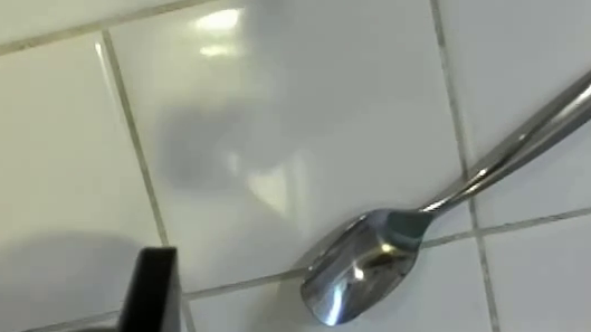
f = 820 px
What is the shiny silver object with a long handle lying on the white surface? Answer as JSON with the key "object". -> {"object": "spoon"}
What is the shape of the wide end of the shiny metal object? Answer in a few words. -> A rounded oval
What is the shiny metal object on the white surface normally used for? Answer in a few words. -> Eating or stirring food
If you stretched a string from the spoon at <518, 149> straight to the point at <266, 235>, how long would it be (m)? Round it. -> 0.10
